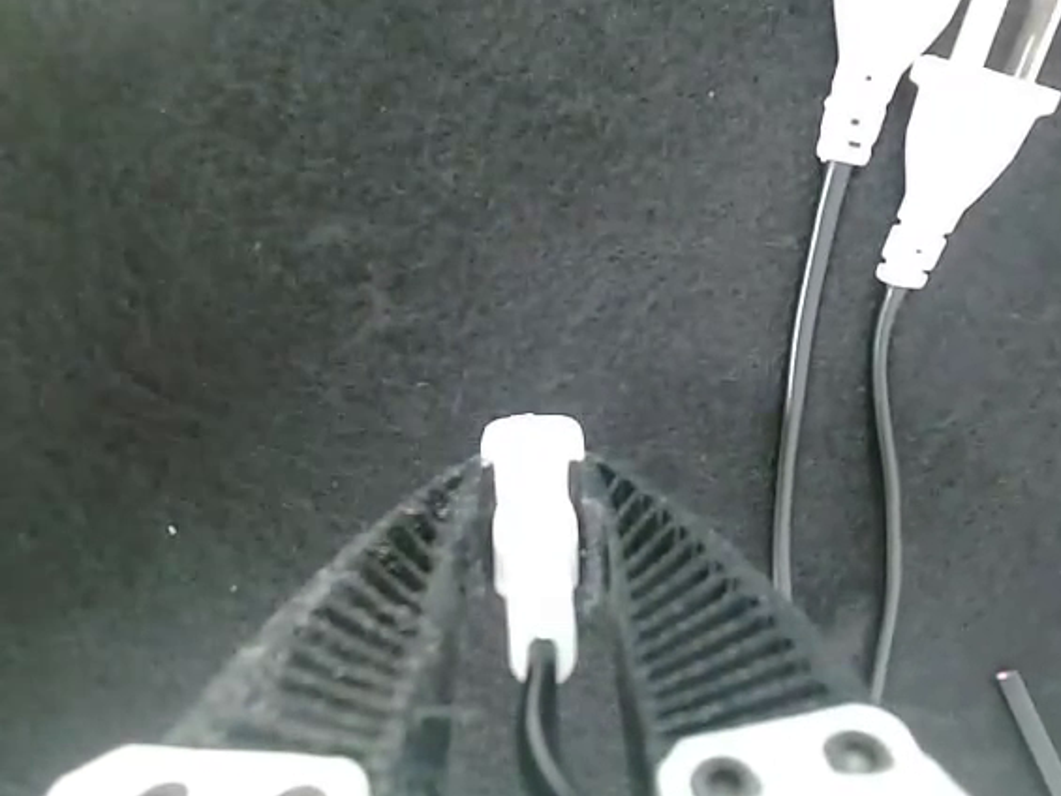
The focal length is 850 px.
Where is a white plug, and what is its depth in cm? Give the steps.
Pixel: (534, 562)
Endpoints: (492, 547), (577, 547)
Size in the image = 577 - 492 = 85 px
Physical size: about 1.2 cm
Depth = focal length * physical size / size in the image = 850 * 1.2 / 85 = 12.0 cm
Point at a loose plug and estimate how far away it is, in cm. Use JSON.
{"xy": [979, 109], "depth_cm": 14.6}
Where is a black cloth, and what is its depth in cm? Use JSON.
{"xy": [280, 214], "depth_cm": 14.9}
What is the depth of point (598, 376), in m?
0.160
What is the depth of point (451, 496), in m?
0.118
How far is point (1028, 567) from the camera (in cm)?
17.9
